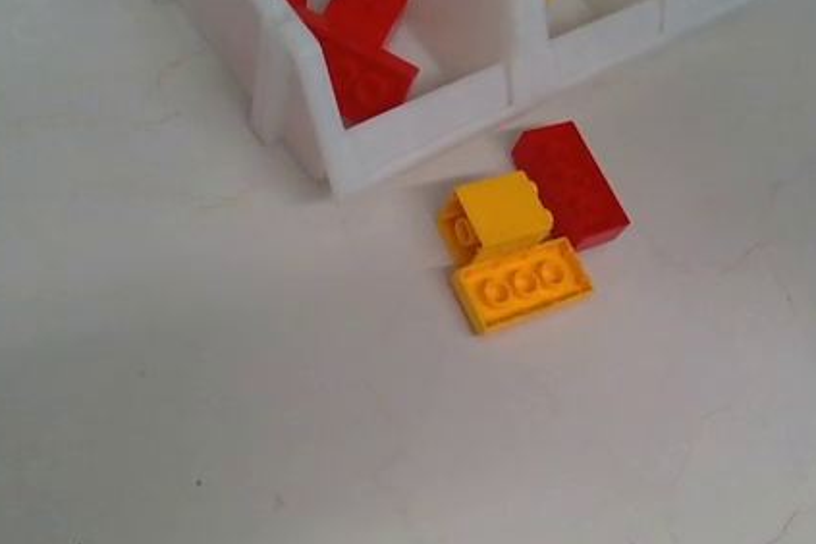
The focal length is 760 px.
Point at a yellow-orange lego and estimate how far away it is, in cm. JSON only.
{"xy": [502, 292], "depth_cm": 35.1}
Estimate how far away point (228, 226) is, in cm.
32.7
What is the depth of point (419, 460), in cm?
31.9
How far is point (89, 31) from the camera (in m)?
0.34
